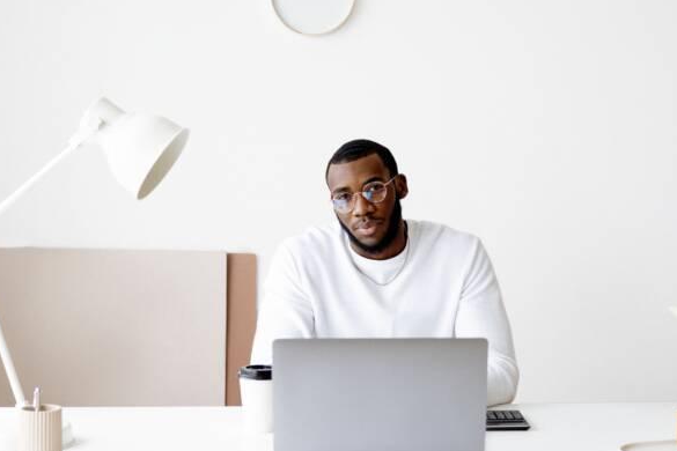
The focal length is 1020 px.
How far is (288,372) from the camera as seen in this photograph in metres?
1.60

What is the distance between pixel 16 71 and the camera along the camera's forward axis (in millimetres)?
3432

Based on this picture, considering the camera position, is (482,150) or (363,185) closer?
(363,185)

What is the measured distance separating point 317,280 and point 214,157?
99cm

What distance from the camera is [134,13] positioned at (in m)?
3.45

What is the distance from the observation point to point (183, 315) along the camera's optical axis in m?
3.46

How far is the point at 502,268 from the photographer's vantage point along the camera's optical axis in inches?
139

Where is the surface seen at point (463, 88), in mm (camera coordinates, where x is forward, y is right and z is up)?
(3510, 430, 472)

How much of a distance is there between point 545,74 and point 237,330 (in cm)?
137

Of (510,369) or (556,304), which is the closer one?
(510,369)

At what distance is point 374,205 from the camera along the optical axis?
258 centimetres

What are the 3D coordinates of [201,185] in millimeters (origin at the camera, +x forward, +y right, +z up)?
(3478, -463, 135)

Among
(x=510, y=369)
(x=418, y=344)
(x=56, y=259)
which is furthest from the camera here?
(x=56, y=259)

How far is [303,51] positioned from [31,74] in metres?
0.91

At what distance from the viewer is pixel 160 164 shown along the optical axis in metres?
1.82

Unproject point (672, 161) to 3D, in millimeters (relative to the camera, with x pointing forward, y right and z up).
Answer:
(3558, 1170, 225)

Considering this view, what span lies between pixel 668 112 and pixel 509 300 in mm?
859

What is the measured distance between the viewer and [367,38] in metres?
3.48

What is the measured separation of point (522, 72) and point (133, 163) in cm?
210

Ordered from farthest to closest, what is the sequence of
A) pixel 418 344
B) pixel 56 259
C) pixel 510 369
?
1. pixel 56 259
2. pixel 510 369
3. pixel 418 344

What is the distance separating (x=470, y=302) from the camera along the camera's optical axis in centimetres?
254

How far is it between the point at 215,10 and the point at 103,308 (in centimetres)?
107
